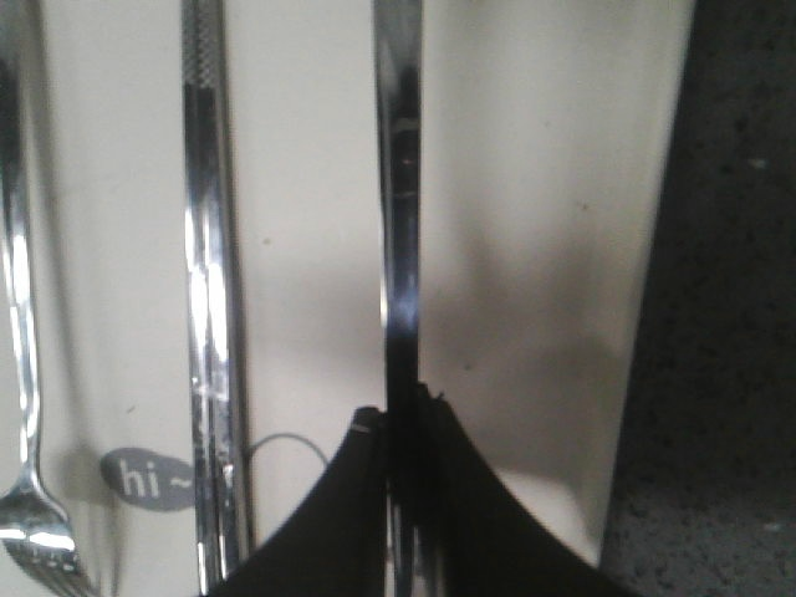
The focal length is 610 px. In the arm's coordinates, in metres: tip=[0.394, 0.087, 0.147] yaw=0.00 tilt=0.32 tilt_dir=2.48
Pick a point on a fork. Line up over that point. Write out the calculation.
Fork: at (37, 535)
Spot straight below the gripper: (435, 404)
Gap right in the image ≈ -0.103 m
Gap up in the image ≈ -0.037 m
Image right, in the arm's axes = (cos(yaw), sin(yaw)) = (cos(0.00), sin(0.00)) = (1.000, 0.000)
Image up, in the arm's axes = (-sin(yaw), cos(yaw)) = (0.000, 1.000)
Move = gap right × image right + gap up × image up = -0.103 × (1.000, 0.000) + (-0.037) × (0.000, 1.000) = (-0.103, -0.037) m
New position = tip + move = (0.394, 0.087) + (-0.103, -0.037) = (0.291, 0.050) m
Length of the move = √((-0.103)² + (-0.037)²) = 0.109 m
Lined up before the move (within 0.02 m)? 0.109 ≥ 0.02, so no
